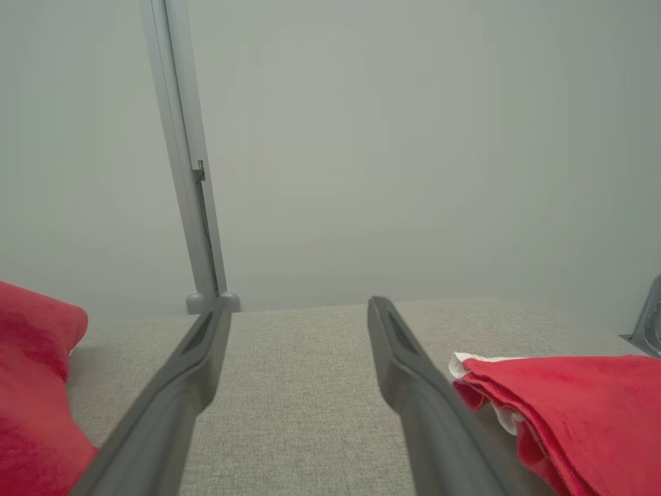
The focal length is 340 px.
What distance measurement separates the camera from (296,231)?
2.164ft

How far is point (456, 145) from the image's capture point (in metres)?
0.644

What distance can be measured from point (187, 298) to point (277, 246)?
0.221m

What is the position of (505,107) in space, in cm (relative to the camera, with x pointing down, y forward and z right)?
(-23.9, 63.3, 29.7)

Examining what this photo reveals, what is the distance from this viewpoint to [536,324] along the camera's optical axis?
34.3cm

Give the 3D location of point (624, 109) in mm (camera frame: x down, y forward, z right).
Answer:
(-242, 655, 517)

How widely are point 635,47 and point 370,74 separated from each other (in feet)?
1.483

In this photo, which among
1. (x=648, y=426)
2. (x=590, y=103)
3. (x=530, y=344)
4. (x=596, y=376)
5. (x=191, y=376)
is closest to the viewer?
(x=191, y=376)

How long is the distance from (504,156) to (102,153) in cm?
71.7

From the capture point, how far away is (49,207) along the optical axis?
22.97 inches

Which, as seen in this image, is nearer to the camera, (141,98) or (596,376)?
(596,376)

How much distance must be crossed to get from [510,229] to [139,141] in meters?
0.711

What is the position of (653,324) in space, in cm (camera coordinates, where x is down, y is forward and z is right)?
(16.9, 78.7, 70.6)

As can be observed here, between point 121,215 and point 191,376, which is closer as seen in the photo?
point 191,376

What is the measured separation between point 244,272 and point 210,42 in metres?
0.399

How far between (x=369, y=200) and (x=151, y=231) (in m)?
0.420

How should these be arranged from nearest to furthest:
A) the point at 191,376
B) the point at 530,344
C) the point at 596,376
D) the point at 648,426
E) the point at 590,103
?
the point at 191,376, the point at 648,426, the point at 596,376, the point at 530,344, the point at 590,103

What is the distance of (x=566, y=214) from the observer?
0.708 metres

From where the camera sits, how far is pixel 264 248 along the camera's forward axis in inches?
26.12

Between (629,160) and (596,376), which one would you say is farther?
(629,160)

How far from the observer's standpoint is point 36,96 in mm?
528

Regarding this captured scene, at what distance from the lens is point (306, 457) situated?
0.634 ft

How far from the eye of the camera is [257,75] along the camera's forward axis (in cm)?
57.0
